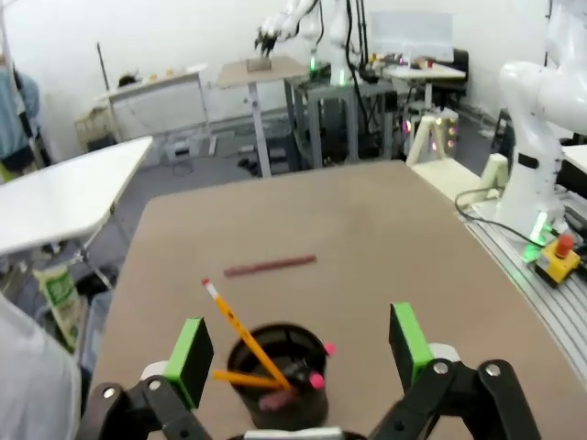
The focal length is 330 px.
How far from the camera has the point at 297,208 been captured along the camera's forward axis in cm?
62.8

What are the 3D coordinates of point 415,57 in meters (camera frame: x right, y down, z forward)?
(0.893, -1.254, 2.149)

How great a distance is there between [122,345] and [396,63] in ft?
8.48

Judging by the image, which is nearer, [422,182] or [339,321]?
[339,321]

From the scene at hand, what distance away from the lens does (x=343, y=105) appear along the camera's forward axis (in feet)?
8.76

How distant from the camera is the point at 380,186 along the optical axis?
0.67 meters

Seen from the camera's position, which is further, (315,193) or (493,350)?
(315,193)

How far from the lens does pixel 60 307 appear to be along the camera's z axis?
1348mm

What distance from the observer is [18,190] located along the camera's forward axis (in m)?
0.95

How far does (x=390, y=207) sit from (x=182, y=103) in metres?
3.82

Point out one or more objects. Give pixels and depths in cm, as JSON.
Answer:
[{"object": "holder", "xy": [276, 376], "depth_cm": 26.7}, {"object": "loose pen", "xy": [271, 266], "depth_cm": 49.7}]

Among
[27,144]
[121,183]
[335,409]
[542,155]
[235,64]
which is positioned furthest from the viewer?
[235,64]

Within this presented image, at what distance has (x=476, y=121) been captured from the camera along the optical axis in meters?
3.45

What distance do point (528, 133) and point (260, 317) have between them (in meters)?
0.63

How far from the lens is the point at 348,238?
53.9 centimetres

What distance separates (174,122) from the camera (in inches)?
151.85

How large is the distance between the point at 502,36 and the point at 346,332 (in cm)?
351.7

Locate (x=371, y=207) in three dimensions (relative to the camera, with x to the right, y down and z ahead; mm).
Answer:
(142, -34, 609)
